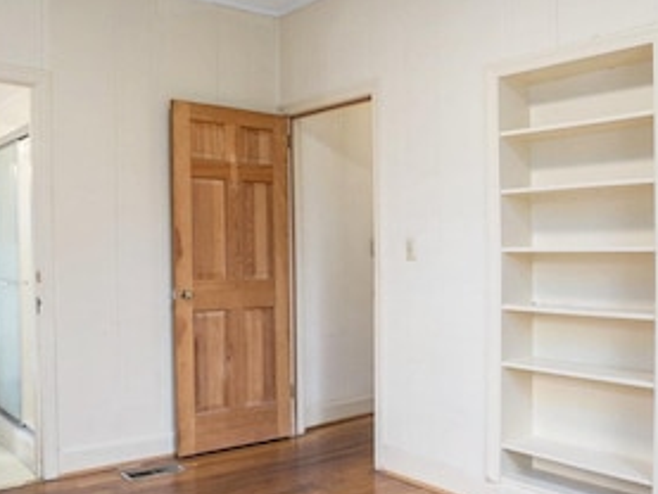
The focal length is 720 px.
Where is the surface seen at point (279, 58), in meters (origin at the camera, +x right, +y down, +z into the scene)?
(-0.33, -1.23, 4.76)

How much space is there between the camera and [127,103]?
412 cm

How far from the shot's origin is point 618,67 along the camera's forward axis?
3.14 metres

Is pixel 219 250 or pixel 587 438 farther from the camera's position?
pixel 219 250

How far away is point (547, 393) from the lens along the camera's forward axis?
340 cm

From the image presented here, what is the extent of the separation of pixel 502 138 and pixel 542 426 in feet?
4.50

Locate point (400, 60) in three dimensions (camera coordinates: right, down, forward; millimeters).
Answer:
(374, -981, 3852)

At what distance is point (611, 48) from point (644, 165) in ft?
1.65

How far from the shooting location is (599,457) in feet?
10.2

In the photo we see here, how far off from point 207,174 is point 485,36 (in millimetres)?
1797

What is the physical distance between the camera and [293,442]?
448 cm

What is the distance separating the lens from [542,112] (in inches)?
134

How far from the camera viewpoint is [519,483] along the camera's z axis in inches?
128

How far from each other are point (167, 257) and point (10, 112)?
1.51m

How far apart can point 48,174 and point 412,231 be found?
1962mm

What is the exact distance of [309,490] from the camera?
358 centimetres

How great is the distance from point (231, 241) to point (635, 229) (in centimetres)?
232

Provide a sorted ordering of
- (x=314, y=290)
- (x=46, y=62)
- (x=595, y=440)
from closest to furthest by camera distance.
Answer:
(x=595, y=440)
(x=46, y=62)
(x=314, y=290)

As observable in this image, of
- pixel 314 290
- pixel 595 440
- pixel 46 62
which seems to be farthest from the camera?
pixel 314 290

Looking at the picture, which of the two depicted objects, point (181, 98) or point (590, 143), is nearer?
point (590, 143)

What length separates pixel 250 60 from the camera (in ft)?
15.2

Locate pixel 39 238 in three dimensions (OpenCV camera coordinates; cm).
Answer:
(-154, -4, 378)

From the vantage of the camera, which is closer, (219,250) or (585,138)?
(585,138)
